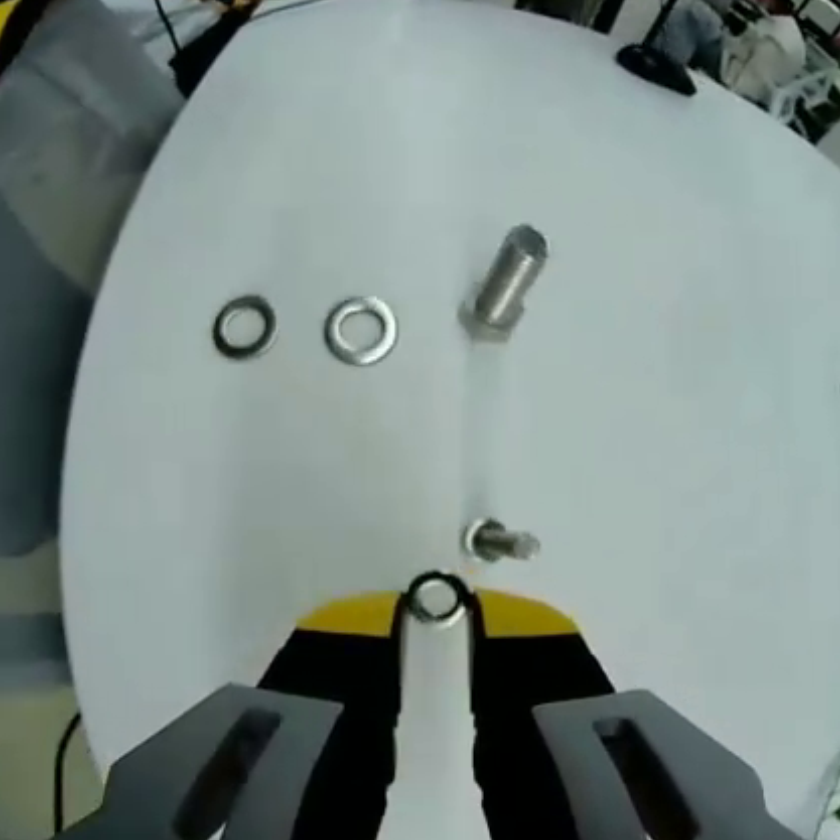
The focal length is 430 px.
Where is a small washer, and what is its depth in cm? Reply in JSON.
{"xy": [361, 305], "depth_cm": 20.9}
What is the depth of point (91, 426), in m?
0.177
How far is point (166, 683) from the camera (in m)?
0.150
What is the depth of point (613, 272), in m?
0.237
